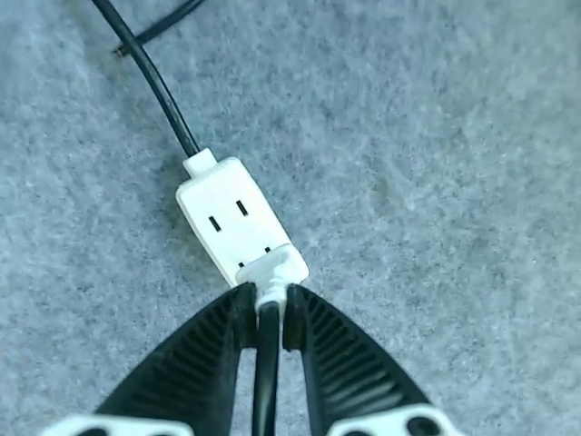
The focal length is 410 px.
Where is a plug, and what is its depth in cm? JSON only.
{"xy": [231, 217], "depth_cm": 15.8}
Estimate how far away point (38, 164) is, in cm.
16.3
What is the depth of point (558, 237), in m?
0.192
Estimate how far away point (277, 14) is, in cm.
16.1
